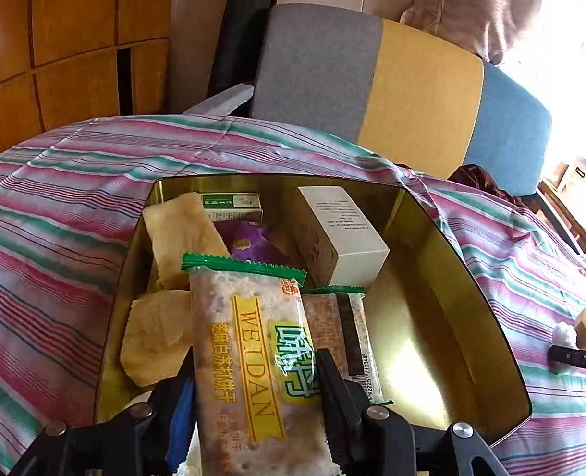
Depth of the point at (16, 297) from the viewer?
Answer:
7.0 in
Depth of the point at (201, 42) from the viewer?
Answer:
41.7 in
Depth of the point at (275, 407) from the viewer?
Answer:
3.4 in
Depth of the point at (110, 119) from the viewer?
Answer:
20.1 in
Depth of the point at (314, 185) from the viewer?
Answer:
12.2 in
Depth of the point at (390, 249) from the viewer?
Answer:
12.5 in
